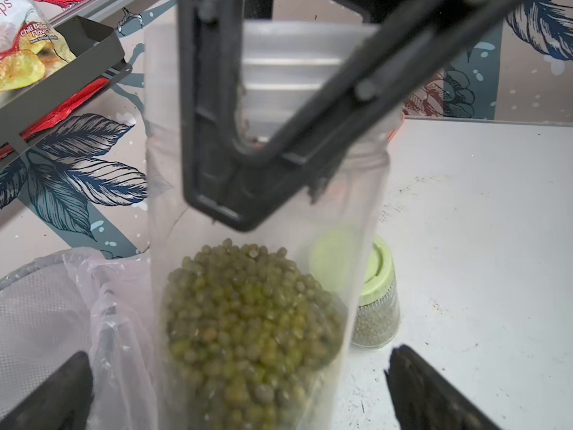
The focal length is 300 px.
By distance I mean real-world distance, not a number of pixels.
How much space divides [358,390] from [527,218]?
310 millimetres

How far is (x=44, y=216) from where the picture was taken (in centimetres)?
50.5

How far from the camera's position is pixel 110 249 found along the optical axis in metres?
0.621

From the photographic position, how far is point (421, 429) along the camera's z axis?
9.2cm

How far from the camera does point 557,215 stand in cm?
45.3

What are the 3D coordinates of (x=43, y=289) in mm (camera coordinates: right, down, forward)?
(-238, 69, 264)

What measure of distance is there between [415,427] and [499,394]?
0.327 m

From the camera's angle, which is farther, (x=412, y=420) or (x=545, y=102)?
(x=545, y=102)

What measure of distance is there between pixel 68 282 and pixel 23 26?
0.338 metres

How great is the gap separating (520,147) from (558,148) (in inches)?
1.66

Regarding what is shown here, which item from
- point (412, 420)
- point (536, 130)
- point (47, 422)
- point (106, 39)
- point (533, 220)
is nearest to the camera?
point (47, 422)

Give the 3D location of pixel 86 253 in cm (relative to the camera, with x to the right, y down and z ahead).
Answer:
(-17.6, 3.3, 24.3)

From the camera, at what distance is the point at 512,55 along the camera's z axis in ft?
1.884

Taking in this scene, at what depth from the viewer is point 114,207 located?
60.7 centimetres

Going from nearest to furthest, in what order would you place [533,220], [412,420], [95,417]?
1. [412,420]
2. [95,417]
3. [533,220]

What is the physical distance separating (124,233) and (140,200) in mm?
79

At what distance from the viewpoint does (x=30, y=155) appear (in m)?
0.465

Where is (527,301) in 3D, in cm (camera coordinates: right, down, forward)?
(26.5, 8.8, 39.7)

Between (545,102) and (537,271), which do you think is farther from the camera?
(545,102)

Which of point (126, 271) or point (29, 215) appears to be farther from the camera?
point (29, 215)

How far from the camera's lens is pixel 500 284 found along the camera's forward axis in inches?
16.39

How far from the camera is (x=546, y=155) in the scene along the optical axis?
1.693 feet

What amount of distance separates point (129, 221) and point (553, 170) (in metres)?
0.750
